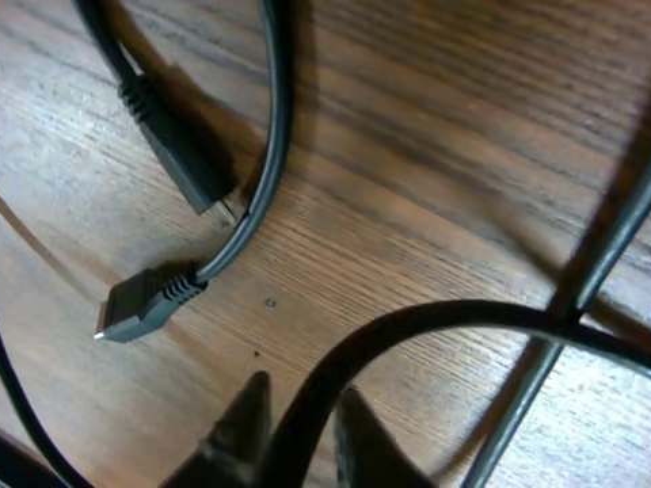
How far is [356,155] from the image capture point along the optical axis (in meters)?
0.107

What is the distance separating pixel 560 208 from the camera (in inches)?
3.77

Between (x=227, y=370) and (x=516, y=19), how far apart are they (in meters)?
0.145

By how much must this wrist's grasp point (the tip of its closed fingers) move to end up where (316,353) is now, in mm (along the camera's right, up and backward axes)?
(1, -2, -51)

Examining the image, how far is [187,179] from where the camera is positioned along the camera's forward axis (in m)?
0.113

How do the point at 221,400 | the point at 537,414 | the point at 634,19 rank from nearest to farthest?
the point at 634,19 → the point at 537,414 → the point at 221,400

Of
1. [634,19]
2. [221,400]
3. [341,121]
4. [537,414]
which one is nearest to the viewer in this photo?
[634,19]

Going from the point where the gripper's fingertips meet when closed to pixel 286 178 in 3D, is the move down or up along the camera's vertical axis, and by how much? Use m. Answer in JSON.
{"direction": "up", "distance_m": 0.052}

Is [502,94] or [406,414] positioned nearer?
[502,94]

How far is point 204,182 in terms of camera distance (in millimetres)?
114

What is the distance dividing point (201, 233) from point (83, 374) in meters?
0.135

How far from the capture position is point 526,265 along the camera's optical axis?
0.105 meters

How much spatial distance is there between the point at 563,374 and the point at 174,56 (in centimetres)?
13.0

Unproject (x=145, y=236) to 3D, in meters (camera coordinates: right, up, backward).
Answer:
(-0.062, 0.003, -0.149)

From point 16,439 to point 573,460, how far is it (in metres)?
0.360

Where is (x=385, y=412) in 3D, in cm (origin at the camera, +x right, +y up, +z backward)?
(2.0, -5.6, -14.7)

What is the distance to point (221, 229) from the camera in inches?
5.30

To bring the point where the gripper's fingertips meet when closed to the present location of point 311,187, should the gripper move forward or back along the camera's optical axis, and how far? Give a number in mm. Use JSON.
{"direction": "forward", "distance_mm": 21}

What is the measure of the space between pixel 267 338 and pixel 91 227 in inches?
3.02

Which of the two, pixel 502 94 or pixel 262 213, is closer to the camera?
pixel 502 94

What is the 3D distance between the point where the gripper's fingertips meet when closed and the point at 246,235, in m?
0.050

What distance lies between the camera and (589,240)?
9.7 cm

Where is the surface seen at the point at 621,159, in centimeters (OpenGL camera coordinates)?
(5.7, 1.6, -8.7)

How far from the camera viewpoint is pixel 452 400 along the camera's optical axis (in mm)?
134

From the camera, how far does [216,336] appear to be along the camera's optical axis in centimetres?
16.2

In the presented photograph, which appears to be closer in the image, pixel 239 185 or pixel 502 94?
pixel 502 94
